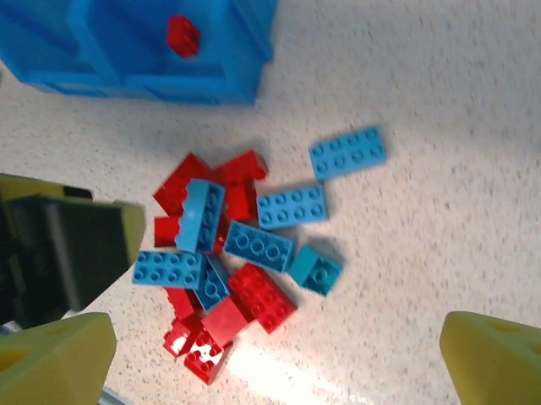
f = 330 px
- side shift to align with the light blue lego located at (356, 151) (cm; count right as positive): 7.2
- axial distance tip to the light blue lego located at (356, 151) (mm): 216
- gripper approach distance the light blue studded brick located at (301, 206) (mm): 204
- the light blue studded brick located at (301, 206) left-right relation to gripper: right
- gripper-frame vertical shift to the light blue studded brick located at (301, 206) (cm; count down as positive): 6.3
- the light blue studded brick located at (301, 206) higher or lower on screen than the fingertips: higher
